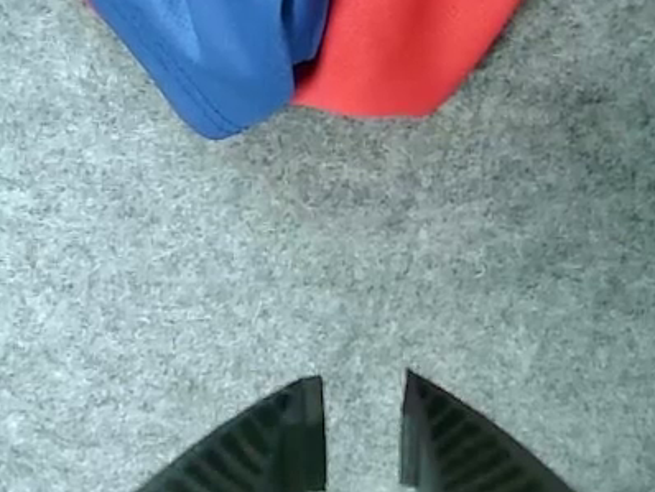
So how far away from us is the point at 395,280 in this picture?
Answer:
22.6 centimeters
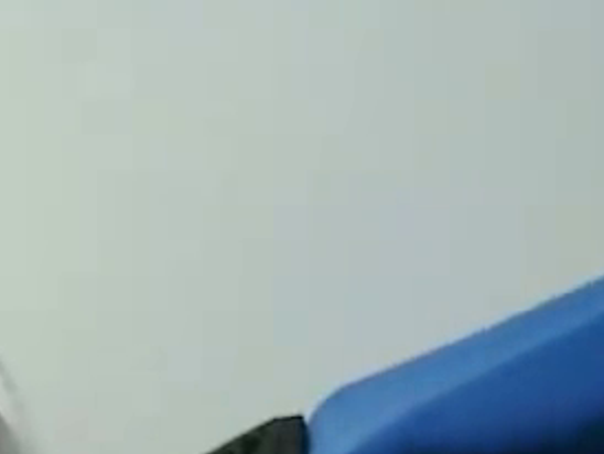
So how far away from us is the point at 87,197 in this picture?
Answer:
67.4 centimeters
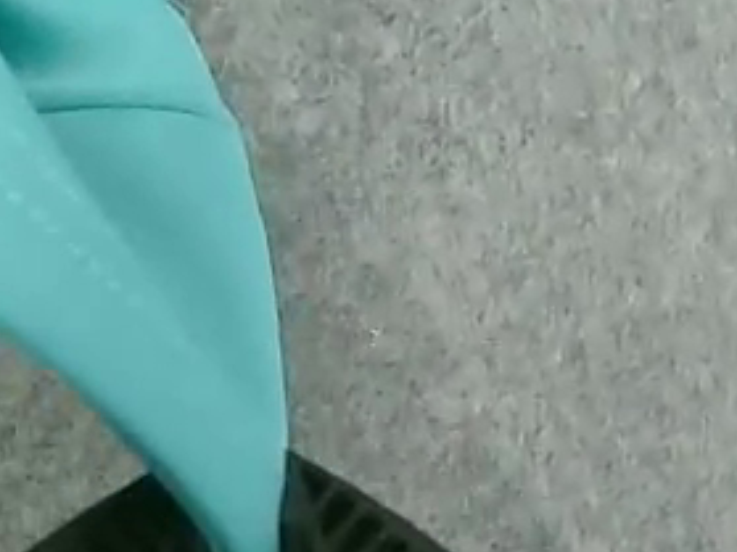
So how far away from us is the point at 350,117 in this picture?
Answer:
33.0 centimeters
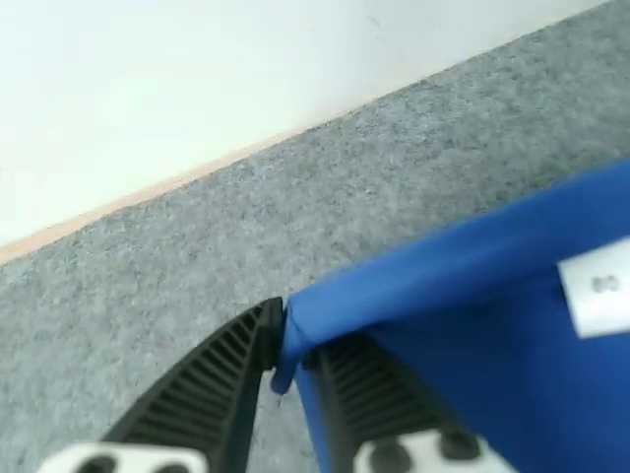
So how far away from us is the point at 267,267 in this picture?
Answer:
23.1 centimeters
